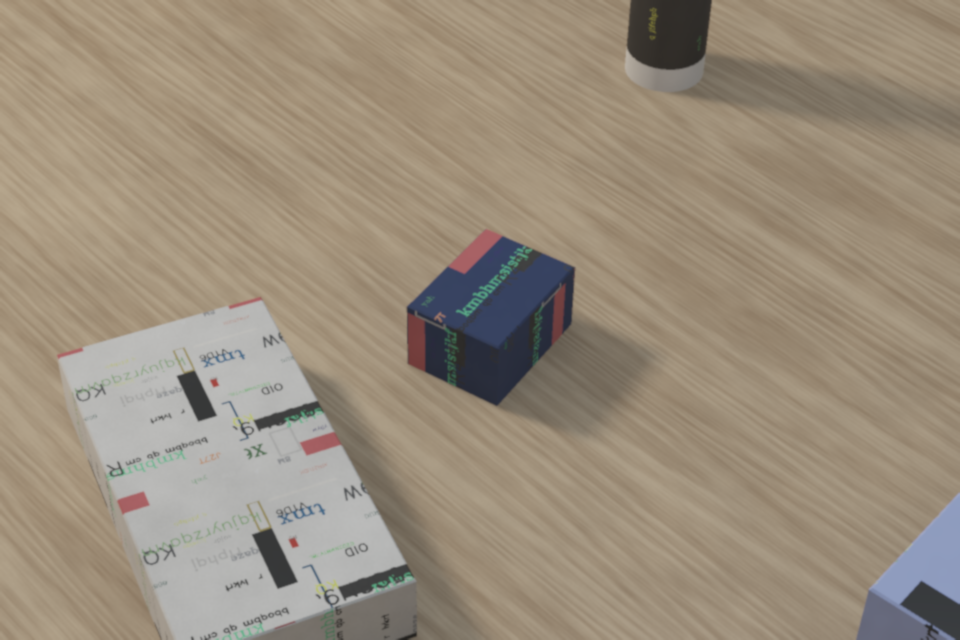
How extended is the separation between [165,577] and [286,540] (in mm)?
50

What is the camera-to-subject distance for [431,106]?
1000 millimetres

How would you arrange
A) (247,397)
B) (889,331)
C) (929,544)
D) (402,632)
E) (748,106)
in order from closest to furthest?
(929,544) → (402,632) → (247,397) → (889,331) → (748,106)

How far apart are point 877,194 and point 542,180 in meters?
0.174

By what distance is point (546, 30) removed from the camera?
1.056m

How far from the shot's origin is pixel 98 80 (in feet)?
3.324

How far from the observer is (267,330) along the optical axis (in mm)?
815

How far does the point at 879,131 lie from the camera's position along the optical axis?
0.990 metres

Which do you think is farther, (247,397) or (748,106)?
(748,106)

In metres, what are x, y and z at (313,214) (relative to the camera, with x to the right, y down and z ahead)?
(-0.085, -0.054, 0.932)

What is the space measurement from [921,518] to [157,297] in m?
0.372

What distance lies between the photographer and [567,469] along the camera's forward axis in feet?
2.645

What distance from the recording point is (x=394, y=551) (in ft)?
2.374

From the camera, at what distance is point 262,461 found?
0.758 m

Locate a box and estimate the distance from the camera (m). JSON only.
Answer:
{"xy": [234, 486], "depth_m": 0.747}

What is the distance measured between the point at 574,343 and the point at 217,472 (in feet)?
0.645

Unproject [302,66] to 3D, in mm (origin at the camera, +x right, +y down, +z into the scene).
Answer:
(-100, -142, 1026)
